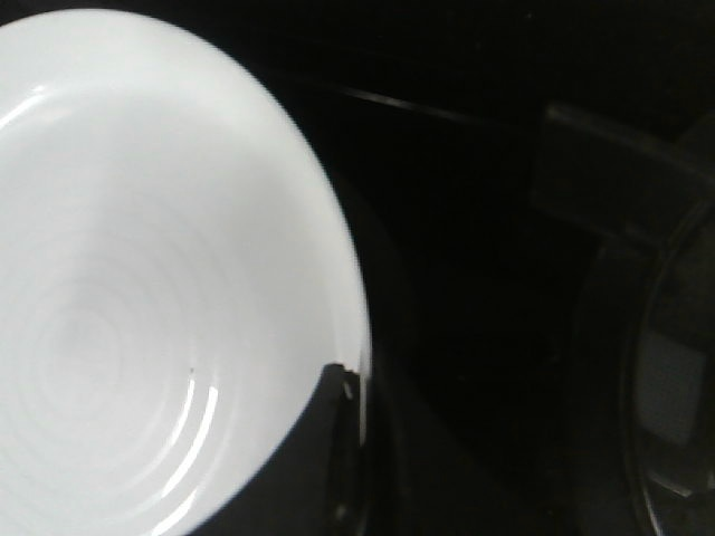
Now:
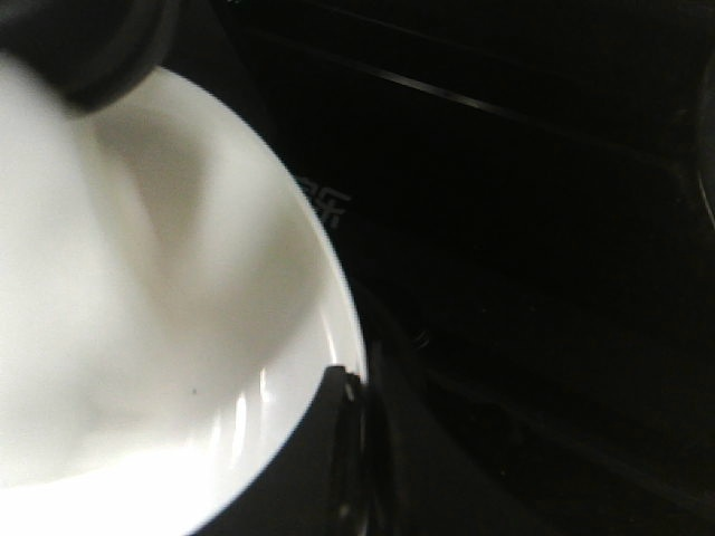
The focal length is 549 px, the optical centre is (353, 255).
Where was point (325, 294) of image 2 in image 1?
moved
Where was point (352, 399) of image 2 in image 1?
on the gripper
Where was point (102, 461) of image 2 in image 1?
out of view
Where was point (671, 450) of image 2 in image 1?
out of view
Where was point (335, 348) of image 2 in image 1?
moved
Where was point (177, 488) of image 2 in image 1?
out of view
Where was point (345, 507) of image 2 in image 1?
on the gripper
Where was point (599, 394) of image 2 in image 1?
out of view
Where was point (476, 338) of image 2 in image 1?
out of view
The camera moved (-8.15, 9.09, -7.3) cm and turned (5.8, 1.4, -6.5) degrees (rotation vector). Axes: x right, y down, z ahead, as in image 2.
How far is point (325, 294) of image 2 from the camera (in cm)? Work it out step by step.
In image 1: it moved, so can't triangulate
Depth ≈ 13.8 cm
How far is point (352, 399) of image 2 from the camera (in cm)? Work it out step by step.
In image 1: it moves with the camera, so can't triangulate
Depth ≈ 9.6 cm
